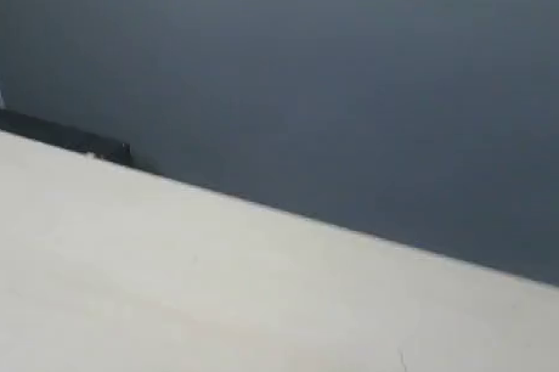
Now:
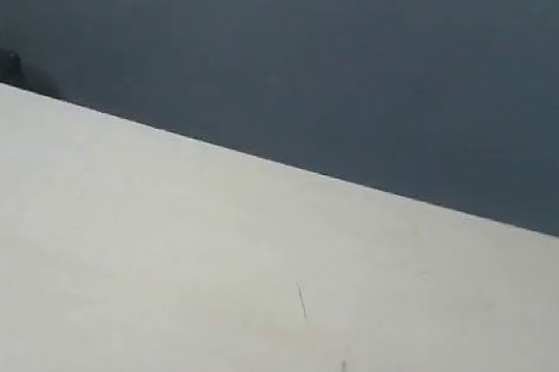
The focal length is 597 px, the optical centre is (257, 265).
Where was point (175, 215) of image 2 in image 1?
[280, 280]
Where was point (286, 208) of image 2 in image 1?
[383, 276]
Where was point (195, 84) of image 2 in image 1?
[286, 168]
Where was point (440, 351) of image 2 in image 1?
out of view
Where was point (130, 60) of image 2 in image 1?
[228, 147]
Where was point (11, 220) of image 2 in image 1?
[137, 282]
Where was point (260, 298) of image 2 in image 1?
[362, 357]
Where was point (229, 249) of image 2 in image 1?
[330, 312]
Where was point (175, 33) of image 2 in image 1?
[271, 123]
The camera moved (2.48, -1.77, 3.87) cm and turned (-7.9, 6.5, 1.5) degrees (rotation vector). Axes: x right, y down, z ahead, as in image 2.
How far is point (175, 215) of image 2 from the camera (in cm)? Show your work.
Match in image 1: (280, 280)
Lens distortion: small
Corrected for the turn = (280, 280) rotated by (7.9, -6.5, -1.5) degrees = (211, 198)
Parallax in x = 211 - 175 = 36 px
Pixels from centre = 211 - 257 = -46 px
Depth = (focal length * move right - pixels from centre * move ahead) / parallax = (597 * 2.48 - (-46) * 3.87) / 36 = (1480.56 - (-178.02)) / 36 = 1658.58 / 36 = 46.1 cm
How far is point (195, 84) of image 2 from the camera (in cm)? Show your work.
Match in image 1: (286, 168)
Lens distortion: small
Corrected for the turn = (286, 168) rotated by (7.9, -6.5, -1.5) degrees = (214, 81)
Parallax in x = 214 - 195 = 19 px
Pixels from centre = 214 - 257 = -43 px
Depth = (focal length * move right - pixels from centre * move ahead) / parallax = (597 * 2.48 - (-43) * 3.87) / 19 = (1480.56 - (-166.41)) / 19 = 1646.97 / 19 = 86.7 cm
